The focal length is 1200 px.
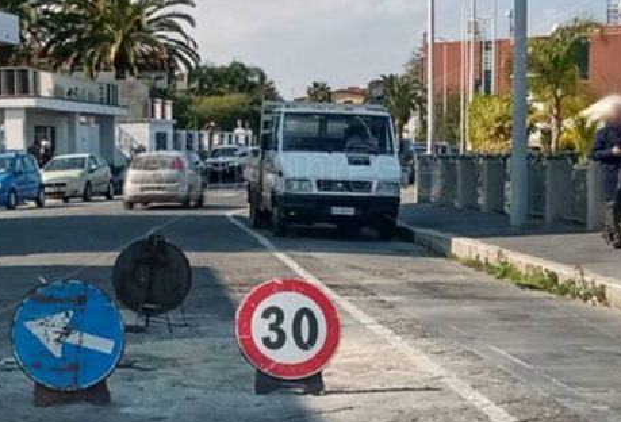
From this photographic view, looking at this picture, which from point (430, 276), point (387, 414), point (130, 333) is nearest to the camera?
point (387, 414)

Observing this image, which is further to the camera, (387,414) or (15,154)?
(15,154)

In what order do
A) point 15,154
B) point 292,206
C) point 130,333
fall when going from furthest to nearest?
1. point 15,154
2. point 292,206
3. point 130,333

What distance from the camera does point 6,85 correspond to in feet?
161

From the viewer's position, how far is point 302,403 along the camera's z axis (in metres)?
8.18

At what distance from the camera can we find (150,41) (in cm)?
6843

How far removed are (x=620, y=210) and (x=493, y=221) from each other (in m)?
7.92

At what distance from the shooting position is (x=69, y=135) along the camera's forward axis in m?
55.8

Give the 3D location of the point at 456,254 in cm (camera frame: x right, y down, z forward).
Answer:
(246, 74, 2026)

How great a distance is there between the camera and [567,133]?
36.1 m

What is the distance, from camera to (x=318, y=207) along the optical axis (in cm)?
2202

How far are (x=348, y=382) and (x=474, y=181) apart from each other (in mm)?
22145

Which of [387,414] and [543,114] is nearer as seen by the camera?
[387,414]

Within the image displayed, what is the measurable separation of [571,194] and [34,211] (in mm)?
17331

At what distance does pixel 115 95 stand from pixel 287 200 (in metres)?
41.6

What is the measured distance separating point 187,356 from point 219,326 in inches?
66.2

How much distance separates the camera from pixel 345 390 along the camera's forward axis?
862 centimetres

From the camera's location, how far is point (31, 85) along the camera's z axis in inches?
1941

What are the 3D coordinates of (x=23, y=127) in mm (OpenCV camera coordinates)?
(-12005, -3479, 49796)

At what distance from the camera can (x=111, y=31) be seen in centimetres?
6705

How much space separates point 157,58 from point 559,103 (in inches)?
1474

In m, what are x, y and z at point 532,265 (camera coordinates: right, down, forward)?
(3.03, 0.75, 16.47)

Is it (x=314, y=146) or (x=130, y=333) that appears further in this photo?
(x=314, y=146)
